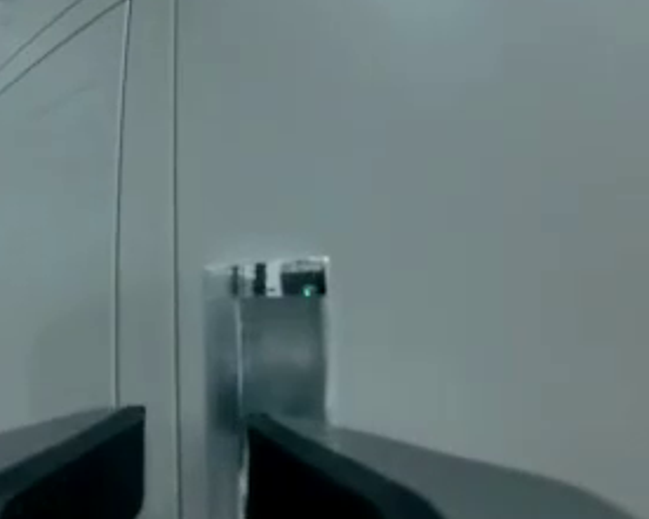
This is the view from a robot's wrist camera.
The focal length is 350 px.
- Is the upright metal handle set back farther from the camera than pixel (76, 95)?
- No
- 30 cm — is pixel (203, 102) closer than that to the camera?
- Yes
